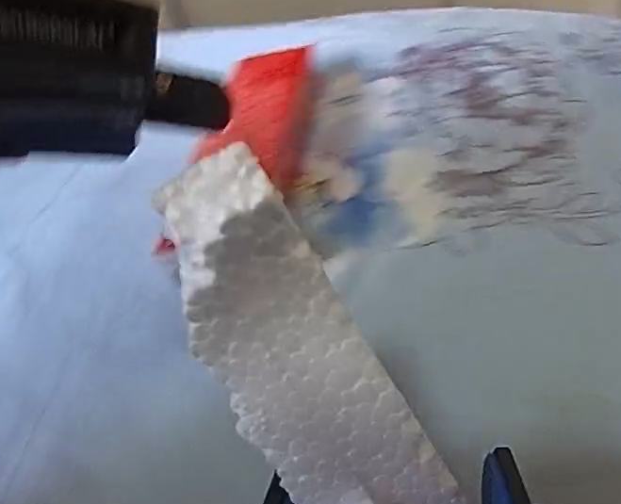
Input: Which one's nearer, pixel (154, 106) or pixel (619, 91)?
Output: Pixel (154, 106)
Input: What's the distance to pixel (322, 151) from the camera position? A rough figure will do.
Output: 0.26m
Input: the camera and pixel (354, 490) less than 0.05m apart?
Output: No
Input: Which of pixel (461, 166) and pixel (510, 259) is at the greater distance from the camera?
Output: Pixel (461, 166)
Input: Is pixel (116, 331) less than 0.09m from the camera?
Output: No
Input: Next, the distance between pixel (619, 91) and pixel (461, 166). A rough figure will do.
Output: 0.08m
